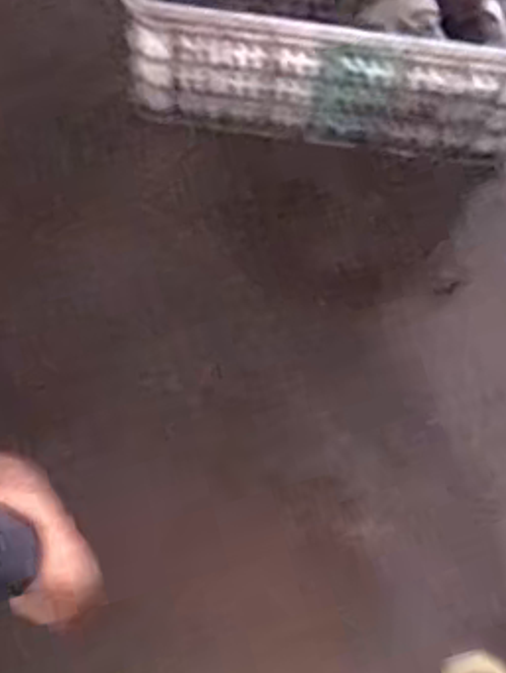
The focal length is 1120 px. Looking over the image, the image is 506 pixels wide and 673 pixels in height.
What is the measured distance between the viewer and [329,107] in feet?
4.392

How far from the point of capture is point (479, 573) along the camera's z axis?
1340 millimetres

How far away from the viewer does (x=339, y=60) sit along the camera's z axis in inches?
49.13

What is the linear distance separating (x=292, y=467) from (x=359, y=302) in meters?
0.225

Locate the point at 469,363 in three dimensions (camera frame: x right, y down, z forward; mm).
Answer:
(266, 31, 1393)

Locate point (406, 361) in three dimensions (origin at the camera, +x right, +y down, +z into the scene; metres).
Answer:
(0.187, 0.028, 1.379)

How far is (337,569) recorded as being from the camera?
141.1 centimetres

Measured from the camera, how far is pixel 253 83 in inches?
52.12

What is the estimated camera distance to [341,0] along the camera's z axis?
4.588 feet

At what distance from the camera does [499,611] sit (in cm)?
132.7

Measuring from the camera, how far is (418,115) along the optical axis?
131.5 centimetres

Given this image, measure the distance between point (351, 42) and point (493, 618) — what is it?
2.211 feet

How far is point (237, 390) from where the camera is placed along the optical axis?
4.799 ft

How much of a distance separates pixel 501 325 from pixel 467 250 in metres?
0.101

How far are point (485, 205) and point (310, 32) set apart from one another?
0.345 meters

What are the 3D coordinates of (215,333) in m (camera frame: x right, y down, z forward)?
(-0.048, -0.005, 1.462)
